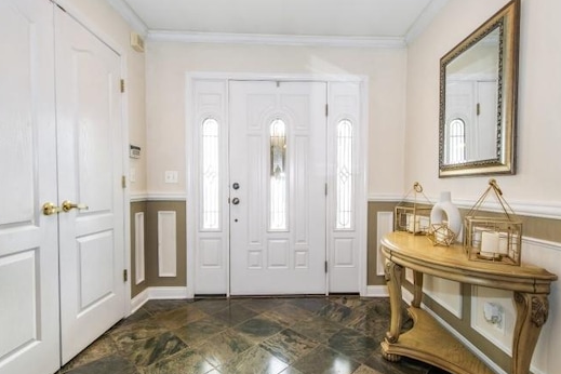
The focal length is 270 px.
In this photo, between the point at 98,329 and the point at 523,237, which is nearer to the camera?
the point at 523,237

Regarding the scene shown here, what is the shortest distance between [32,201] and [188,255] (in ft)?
4.43

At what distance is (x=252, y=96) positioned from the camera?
2.68 meters

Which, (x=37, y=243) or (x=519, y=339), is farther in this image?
(x=37, y=243)

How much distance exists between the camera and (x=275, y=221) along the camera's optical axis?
270 cm

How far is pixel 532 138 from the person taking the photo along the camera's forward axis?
125cm

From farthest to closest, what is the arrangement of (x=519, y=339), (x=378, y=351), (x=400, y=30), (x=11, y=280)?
1. (x=400, y=30)
2. (x=378, y=351)
3. (x=11, y=280)
4. (x=519, y=339)

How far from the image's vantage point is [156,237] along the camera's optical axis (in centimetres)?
267

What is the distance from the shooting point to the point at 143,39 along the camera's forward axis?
2.62 metres

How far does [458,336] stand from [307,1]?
2652mm

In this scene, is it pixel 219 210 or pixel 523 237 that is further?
pixel 219 210

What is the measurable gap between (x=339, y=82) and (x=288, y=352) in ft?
7.73

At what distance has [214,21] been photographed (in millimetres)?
2439

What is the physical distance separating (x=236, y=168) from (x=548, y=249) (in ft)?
7.47

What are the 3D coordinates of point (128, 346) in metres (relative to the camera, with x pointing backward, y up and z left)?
(-1.90, -1.10, 1.04)

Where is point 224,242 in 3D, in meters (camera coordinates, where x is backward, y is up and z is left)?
(-2.68, -0.55, 0.54)

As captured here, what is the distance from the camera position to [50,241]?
162 cm

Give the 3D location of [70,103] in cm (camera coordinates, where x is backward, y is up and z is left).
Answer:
(-178, 52, 129)

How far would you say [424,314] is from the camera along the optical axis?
205 cm

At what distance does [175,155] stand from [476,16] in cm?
255

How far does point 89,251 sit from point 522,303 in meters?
2.48

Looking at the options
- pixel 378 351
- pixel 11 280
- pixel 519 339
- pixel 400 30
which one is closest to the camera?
pixel 519 339

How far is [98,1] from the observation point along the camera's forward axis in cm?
207
